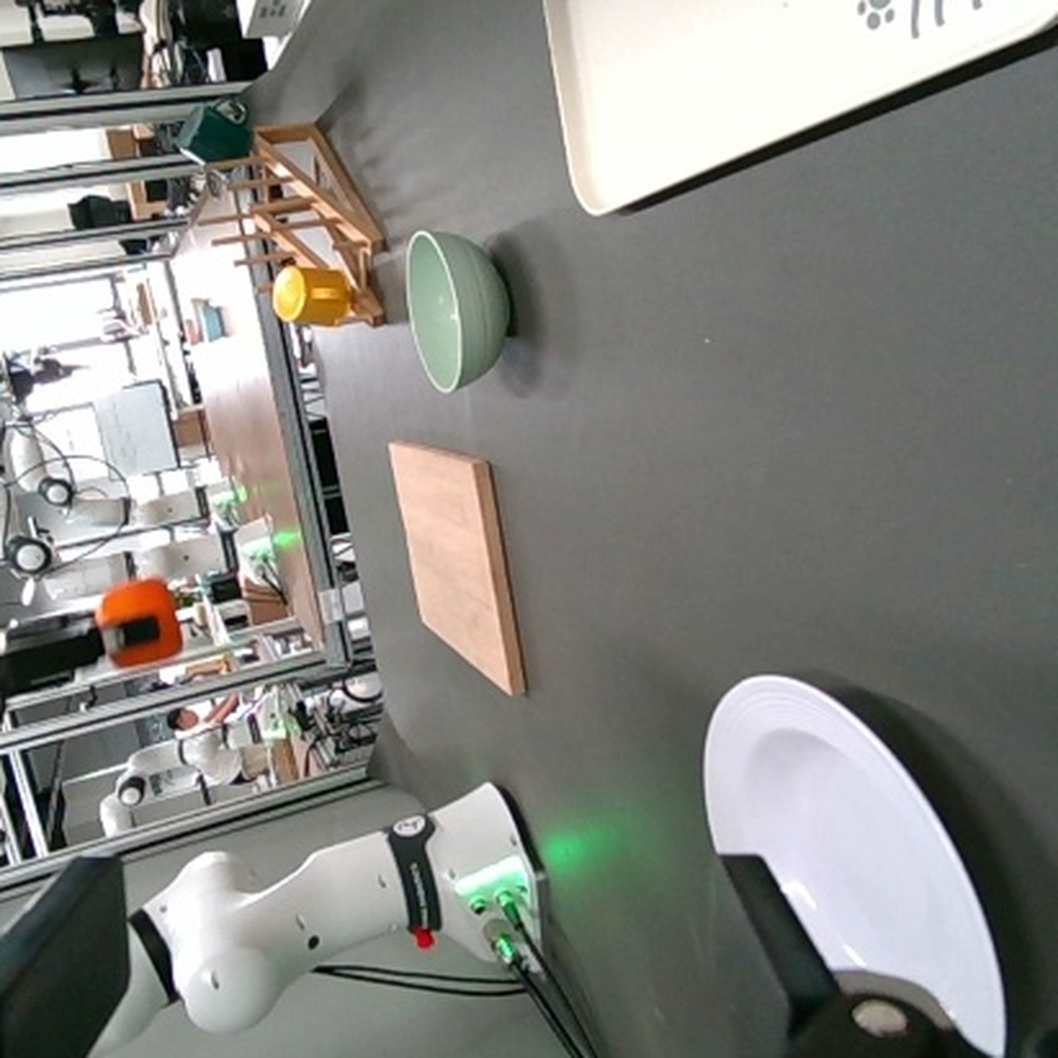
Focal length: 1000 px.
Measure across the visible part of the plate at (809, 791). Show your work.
Real size ≈ 19.9 cm
Edges: (718, 711), (1005, 1010)
Size in the image = √((1005 − 718)² + (1010 − 711)²) = 414 px
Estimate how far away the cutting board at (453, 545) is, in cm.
111.6
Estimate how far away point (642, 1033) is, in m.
0.899
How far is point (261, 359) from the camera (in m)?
2.297
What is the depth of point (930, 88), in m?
0.373
